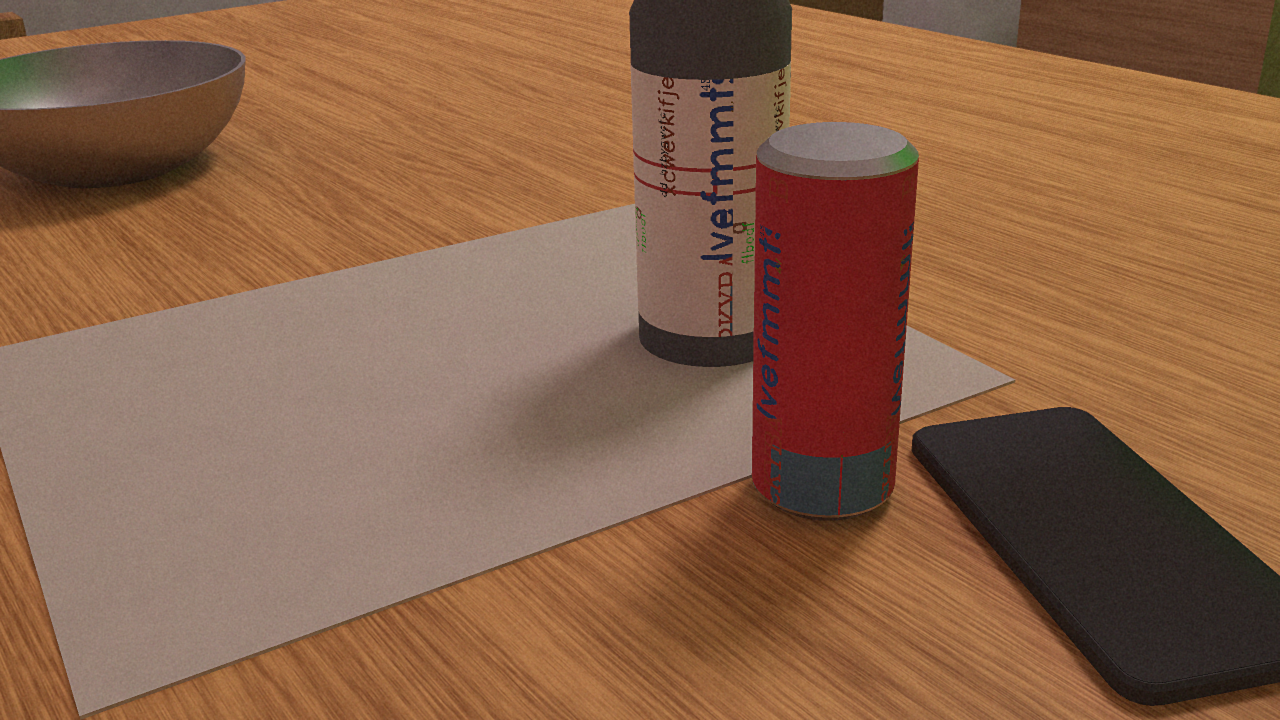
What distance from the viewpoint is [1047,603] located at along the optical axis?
398mm

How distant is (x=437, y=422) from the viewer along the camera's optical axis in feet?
1.717

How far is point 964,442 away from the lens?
1.585 feet

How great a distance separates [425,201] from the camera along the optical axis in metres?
0.786

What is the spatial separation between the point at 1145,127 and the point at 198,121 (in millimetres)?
652

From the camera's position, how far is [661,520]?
1.493 ft

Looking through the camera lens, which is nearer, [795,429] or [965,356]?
[795,429]

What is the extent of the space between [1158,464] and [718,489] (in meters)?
0.170

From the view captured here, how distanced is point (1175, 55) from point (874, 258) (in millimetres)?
2608

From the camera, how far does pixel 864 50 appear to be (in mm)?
1134

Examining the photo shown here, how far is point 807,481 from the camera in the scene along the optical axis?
43.9 centimetres

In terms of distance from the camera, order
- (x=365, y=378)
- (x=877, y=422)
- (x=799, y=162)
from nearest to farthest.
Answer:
1. (x=799, y=162)
2. (x=877, y=422)
3. (x=365, y=378)

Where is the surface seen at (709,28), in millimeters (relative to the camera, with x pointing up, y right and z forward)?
(132, 28, 497)

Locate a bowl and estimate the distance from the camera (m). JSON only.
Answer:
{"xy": [114, 127], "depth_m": 0.769}

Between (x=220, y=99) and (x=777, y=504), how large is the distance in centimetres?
54.0

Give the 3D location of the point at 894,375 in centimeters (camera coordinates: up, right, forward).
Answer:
(-0.5, 8.8, 43.0)

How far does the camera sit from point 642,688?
374 mm

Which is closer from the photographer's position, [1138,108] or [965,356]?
[965,356]
